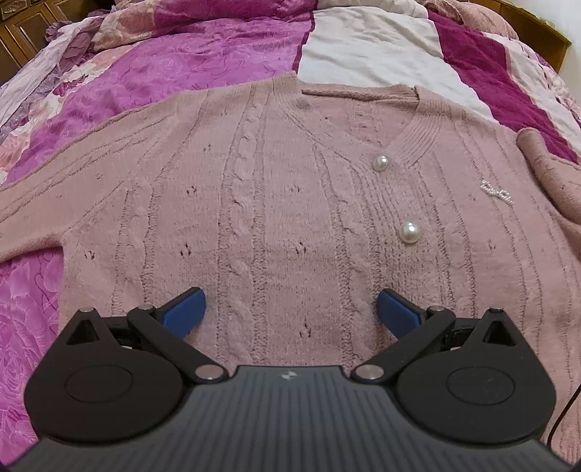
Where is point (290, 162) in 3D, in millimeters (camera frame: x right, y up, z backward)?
(0, 50, -204)

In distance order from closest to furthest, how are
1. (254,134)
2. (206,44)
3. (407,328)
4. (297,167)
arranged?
(407,328), (297,167), (254,134), (206,44)

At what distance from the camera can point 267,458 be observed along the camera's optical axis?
3.5 centimetres

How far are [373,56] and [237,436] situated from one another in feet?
1.536

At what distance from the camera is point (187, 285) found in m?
0.149

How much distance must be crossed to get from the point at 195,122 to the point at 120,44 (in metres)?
0.582

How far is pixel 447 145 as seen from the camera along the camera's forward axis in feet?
0.726

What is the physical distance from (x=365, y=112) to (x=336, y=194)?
12.8 cm

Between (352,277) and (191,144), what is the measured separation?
0.563ft

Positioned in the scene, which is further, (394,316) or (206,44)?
(206,44)

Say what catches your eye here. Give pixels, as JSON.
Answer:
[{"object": "dusty-pink cable-knit cardigan", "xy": [276, 203]}]

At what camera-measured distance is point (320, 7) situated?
1.585 feet

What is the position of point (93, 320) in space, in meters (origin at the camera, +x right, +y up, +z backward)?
(-0.067, -0.032, -0.071)

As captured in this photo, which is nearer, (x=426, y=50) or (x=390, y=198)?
(x=390, y=198)

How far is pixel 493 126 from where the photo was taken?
24.8 cm

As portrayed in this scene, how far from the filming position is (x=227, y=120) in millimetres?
240

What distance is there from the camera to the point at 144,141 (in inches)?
8.47

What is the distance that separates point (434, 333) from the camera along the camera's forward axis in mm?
73
